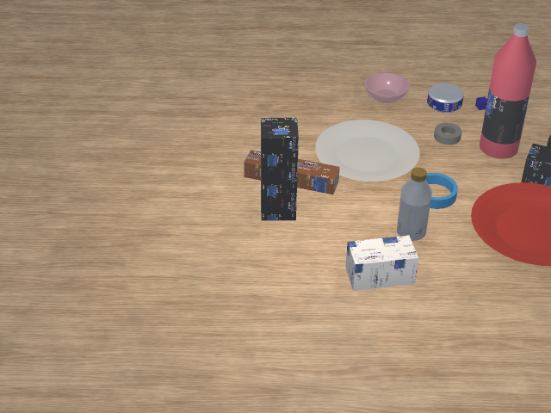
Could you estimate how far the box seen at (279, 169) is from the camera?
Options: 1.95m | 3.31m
1.95m
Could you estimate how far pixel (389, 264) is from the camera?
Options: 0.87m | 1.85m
1.85m
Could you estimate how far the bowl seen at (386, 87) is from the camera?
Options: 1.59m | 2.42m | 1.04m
2.42m
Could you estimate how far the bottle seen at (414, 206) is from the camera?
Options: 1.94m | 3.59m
1.94m
